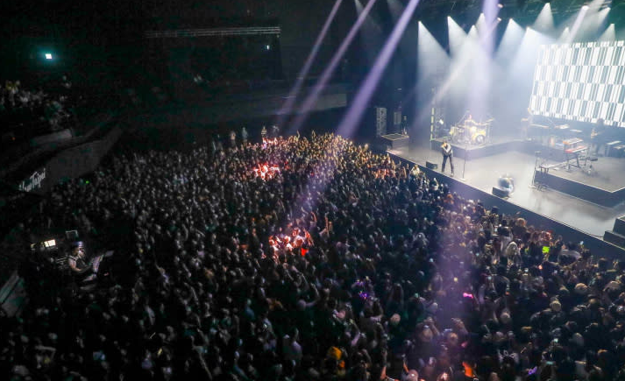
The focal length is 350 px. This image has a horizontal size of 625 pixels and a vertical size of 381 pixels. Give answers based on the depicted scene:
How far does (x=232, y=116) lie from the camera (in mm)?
17324

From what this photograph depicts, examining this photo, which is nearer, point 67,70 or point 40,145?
point 40,145

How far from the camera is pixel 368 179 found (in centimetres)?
1030

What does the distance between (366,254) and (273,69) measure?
53.8ft

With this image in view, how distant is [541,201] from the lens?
10.7 meters

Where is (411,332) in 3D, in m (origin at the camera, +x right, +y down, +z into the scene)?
(1.40, 2.01, 4.82)

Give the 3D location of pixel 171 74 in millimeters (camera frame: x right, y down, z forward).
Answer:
(-7067, -5795, 17787)

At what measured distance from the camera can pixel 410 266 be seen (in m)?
5.93

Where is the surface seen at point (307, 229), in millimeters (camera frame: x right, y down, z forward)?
(-110, 869, 7762)

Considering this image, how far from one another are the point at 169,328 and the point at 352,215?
4467mm

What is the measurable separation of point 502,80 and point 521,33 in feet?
7.77

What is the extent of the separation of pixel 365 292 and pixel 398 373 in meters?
1.31

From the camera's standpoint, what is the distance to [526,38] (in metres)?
17.1

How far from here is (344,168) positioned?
36.3 feet

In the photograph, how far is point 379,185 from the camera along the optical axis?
9482 mm

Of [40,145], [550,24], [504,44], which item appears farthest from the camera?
[504,44]

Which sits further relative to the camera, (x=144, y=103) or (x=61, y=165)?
(x=144, y=103)

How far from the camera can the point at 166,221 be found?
7828 millimetres

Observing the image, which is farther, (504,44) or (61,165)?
(504,44)

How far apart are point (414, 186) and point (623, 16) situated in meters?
10.8

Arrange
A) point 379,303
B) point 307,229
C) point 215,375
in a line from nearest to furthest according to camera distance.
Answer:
point 215,375, point 379,303, point 307,229

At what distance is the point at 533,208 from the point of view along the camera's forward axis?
1026 centimetres

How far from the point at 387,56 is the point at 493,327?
1688cm
